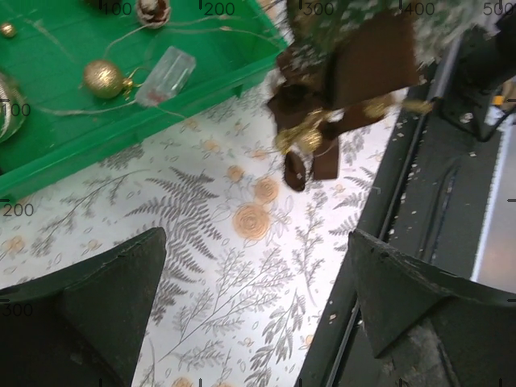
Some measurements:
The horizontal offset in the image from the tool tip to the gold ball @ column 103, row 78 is 15.5 centimeters to the left.
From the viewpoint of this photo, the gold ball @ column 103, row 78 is 31.1 centimeters away.
